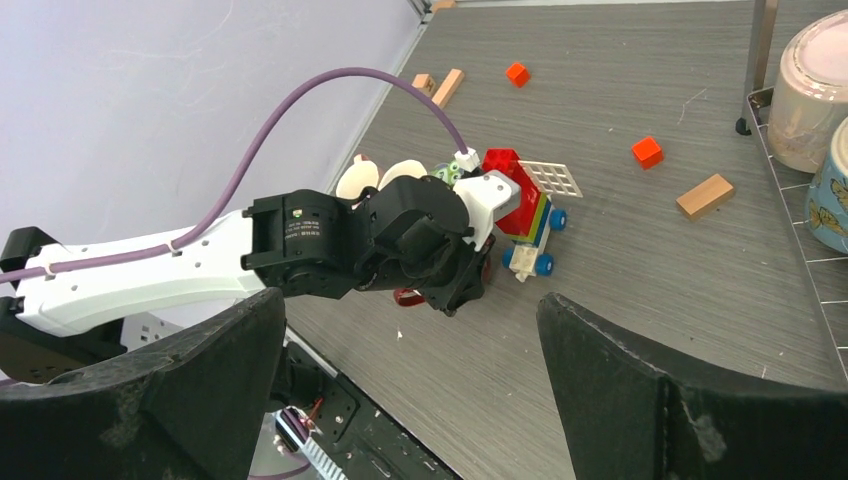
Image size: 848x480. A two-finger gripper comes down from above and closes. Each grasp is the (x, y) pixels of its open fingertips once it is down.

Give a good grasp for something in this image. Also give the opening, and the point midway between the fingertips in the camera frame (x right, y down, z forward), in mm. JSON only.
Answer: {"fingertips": [[629, 167], [666, 146]], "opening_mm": 48, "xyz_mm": [287, -110, 539]}

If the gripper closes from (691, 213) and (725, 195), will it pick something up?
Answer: No

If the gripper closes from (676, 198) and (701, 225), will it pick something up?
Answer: Yes

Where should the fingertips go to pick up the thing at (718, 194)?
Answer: [[678, 221], [736, 185]]

